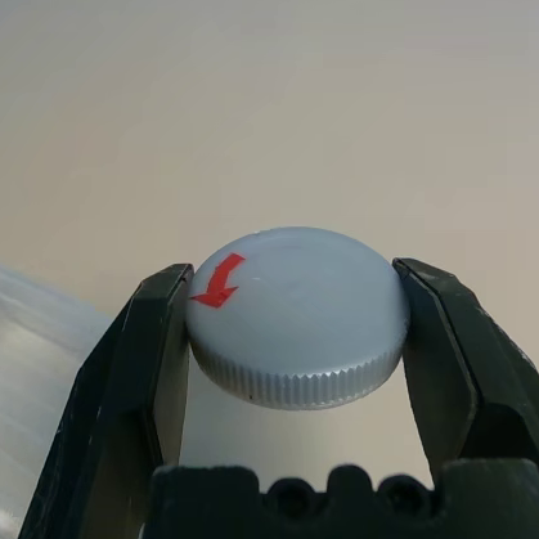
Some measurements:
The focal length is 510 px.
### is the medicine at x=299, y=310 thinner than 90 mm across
Yep.

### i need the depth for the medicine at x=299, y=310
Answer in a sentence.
The distance from the camera to the medicine at x=299, y=310 is 11.3 cm.

